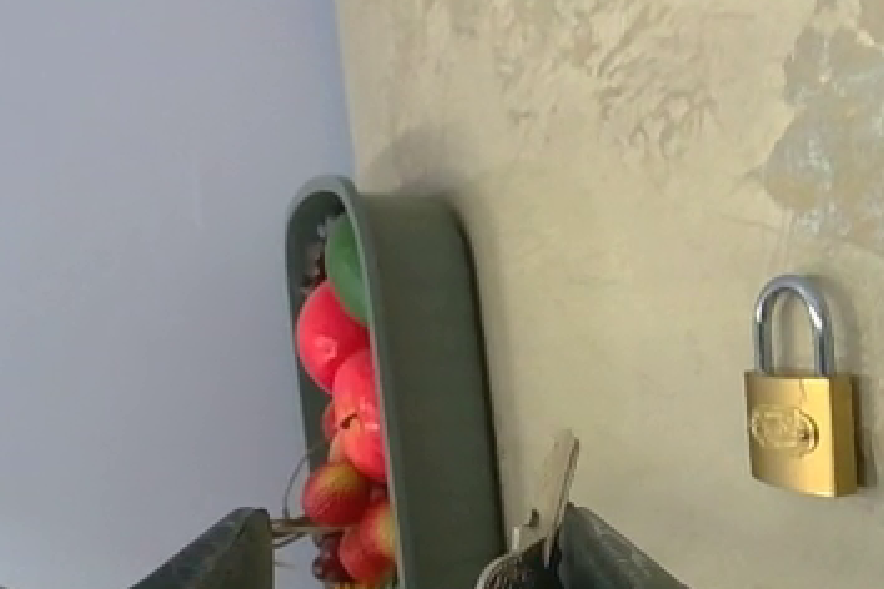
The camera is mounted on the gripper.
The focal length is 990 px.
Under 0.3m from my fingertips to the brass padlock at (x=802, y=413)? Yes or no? Yes.
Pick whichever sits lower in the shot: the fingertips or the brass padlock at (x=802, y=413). The fingertips.
